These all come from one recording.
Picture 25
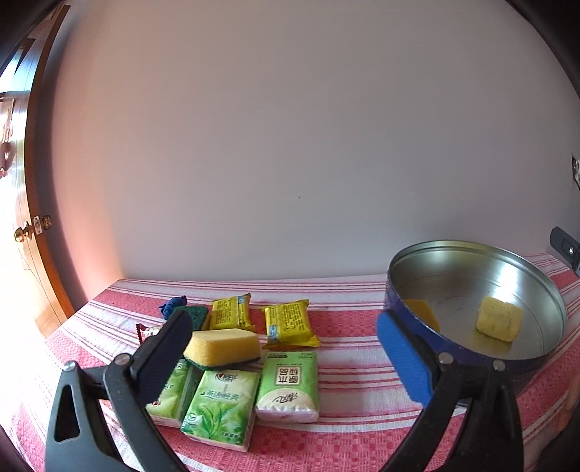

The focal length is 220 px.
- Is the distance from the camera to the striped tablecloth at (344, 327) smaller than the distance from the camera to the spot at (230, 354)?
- No.
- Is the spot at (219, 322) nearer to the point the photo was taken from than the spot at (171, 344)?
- No.
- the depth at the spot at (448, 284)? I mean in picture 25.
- ~0.277 metres.
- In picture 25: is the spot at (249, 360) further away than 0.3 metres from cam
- No.
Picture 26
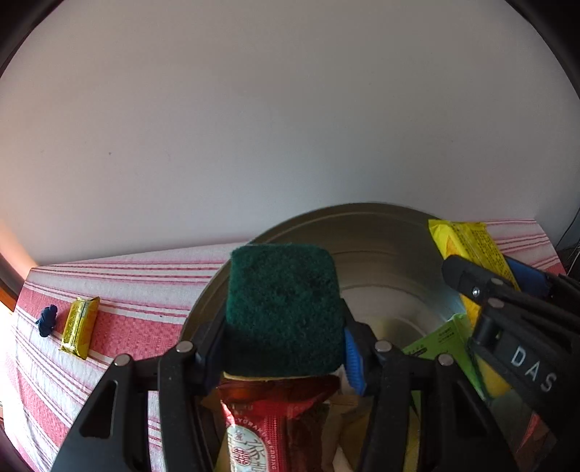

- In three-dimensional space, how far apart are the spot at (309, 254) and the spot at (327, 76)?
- ~0.111 metres.
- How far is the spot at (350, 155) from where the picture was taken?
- ~0.152 metres.
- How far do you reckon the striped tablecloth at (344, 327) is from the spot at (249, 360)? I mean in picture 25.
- ~0.125 metres.
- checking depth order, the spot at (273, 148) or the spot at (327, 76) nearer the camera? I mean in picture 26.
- The spot at (327, 76).
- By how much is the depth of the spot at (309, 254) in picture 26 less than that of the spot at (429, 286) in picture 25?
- 0.168 metres.
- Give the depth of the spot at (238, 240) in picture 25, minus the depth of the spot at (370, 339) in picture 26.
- 0.309 metres.
